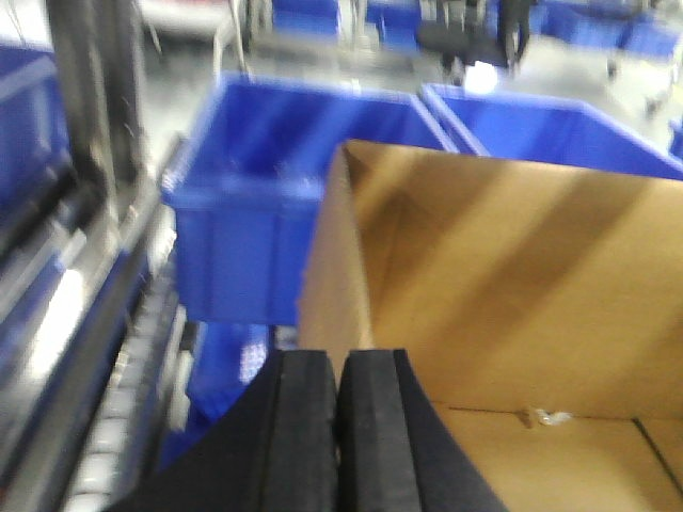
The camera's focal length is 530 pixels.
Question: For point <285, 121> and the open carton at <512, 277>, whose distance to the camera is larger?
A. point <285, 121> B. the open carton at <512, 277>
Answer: A.

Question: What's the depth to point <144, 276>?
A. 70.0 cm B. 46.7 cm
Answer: A.

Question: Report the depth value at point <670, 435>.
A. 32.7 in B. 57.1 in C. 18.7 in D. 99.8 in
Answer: C.

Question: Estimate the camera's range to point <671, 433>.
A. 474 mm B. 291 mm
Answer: A.

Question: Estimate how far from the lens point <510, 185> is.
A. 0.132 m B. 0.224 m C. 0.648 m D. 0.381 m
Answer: D.

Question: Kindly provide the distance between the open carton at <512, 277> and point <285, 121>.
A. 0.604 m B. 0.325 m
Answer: A.

